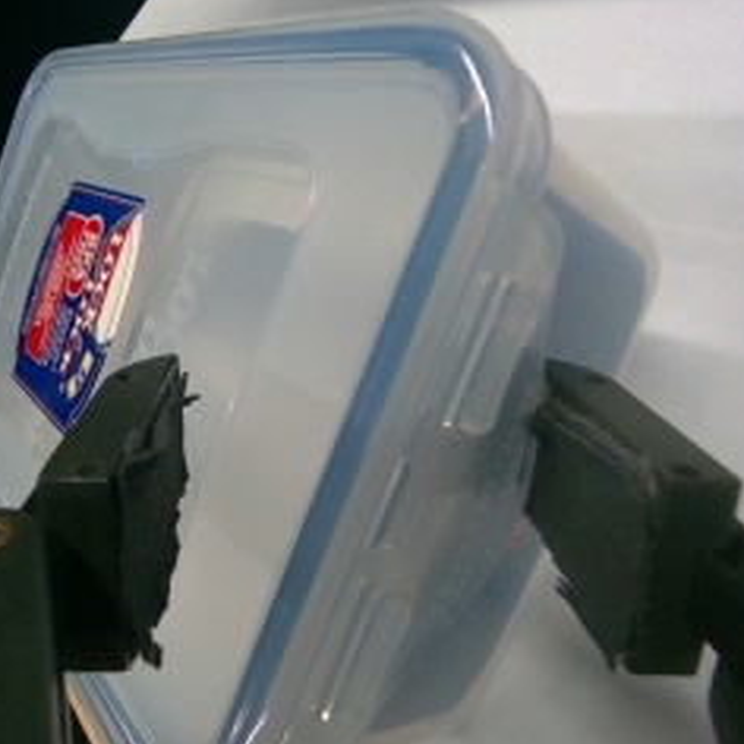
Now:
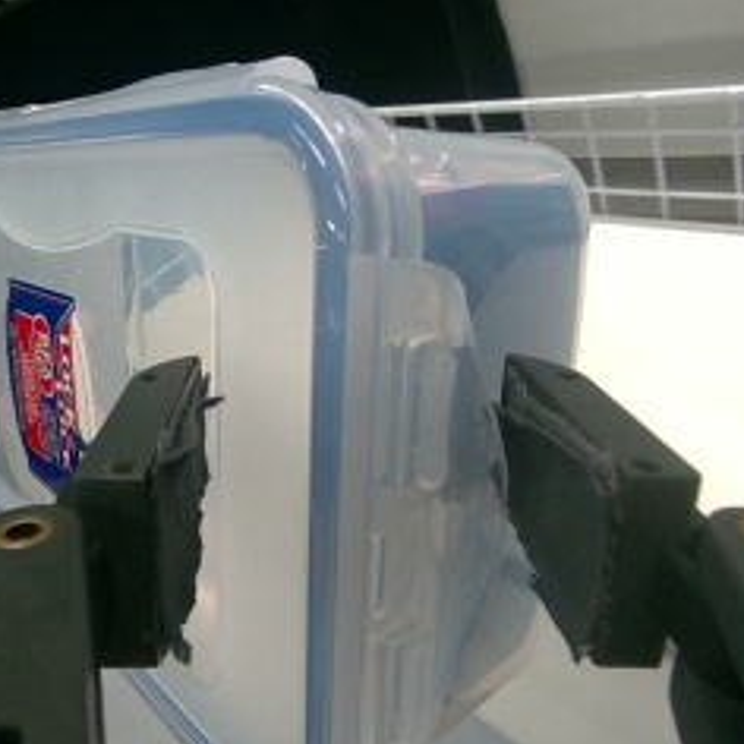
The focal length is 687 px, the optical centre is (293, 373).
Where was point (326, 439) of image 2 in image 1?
moved
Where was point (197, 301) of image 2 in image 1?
moved
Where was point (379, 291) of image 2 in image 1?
moved
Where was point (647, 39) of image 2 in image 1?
out of view
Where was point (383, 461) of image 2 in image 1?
moved
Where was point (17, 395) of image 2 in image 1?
moved
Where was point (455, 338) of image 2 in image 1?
moved
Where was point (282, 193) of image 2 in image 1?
moved
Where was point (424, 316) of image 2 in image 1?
moved
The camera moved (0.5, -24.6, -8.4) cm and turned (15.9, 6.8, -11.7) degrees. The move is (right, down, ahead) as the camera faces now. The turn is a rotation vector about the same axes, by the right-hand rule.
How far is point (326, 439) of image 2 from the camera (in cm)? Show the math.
Same point in image 1: it moved, so can't triangulate
Estimated depth: about 8.8 cm
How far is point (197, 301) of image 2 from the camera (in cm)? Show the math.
Same point in image 1: it moved, so can't triangulate
Estimated depth: about 12.0 cm
